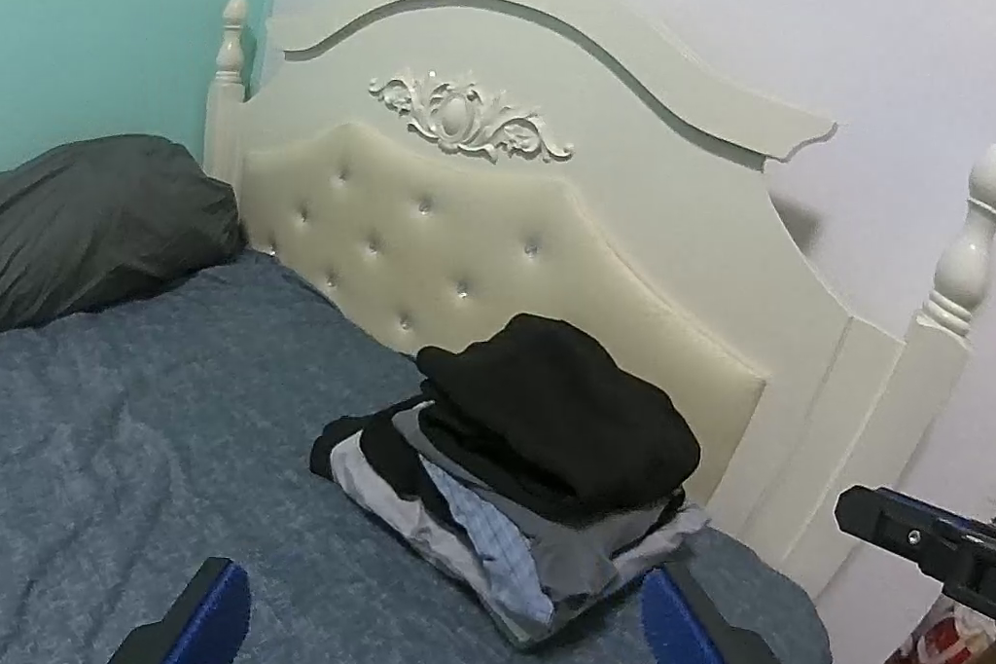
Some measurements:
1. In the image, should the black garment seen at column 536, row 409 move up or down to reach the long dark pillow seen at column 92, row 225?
Up.
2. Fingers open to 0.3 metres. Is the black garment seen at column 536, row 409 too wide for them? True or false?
False.
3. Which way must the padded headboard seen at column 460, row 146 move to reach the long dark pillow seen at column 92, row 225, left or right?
Left.
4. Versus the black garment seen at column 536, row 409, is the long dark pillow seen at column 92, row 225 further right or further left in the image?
Left.
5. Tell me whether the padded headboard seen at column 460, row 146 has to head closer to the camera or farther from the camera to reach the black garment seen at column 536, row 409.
Closer.
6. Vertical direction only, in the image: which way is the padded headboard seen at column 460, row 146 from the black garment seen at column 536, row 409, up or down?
Up.
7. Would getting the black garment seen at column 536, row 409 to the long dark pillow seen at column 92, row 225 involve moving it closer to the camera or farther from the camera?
Farther.
